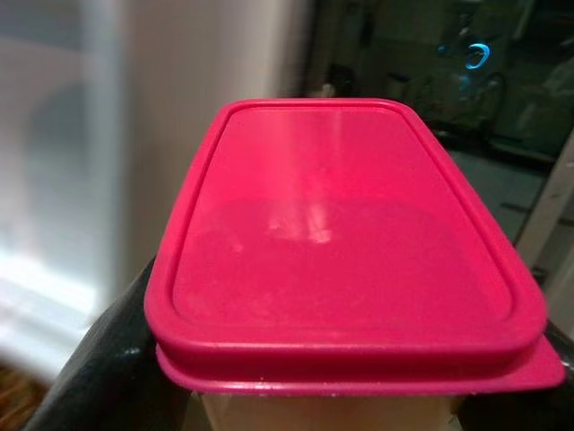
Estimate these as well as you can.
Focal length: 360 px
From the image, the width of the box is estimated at 6 centimeters.
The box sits 6 centimeters from the camera.
